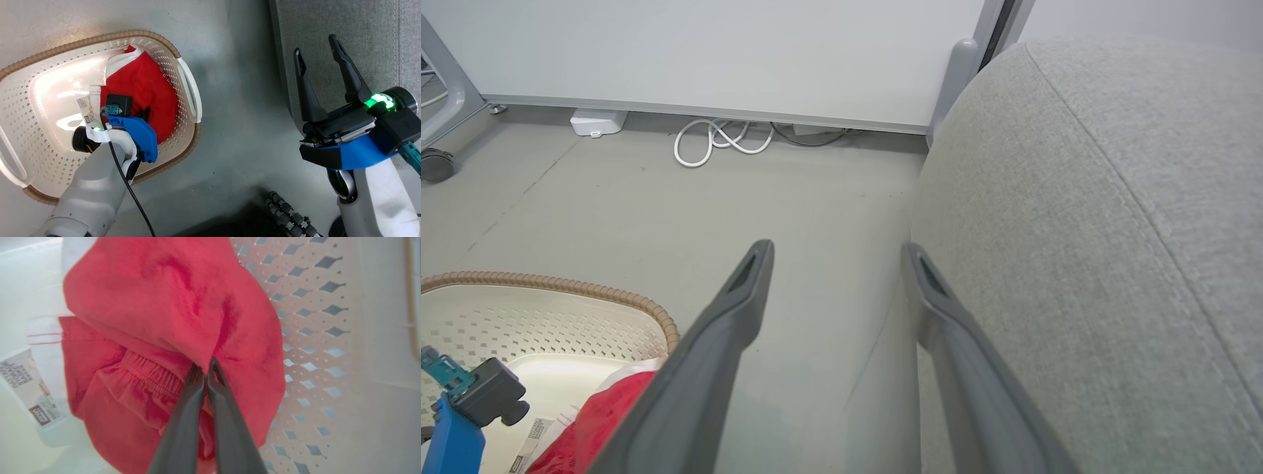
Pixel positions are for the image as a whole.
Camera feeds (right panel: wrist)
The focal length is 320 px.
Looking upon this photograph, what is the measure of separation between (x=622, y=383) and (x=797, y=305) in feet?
0.727

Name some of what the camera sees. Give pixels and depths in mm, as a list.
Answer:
- seat (1078, 230): 144 mm

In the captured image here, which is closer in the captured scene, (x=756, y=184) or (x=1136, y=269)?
(x=1136, y=269)

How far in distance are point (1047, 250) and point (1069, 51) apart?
0.571 feet

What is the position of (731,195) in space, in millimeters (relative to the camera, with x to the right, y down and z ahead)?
(-196, -72, 590)

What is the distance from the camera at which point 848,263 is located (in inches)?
20.12

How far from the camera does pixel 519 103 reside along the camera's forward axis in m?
0.632

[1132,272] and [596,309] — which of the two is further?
[596,309]

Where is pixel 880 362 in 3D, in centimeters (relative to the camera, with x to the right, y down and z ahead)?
(5.4, 16.6, 41.6)

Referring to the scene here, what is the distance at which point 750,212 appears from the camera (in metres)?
0.566

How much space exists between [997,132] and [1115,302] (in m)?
0.145

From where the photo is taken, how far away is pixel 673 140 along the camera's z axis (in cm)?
67.7

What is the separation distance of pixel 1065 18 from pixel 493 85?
1.051 m

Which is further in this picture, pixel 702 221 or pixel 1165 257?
pixel 702 221

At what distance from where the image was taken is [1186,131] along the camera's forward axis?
0.473 ft

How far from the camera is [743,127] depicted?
2.345 feet

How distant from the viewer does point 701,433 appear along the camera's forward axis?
60 millimetres

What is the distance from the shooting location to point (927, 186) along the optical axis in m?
0.350
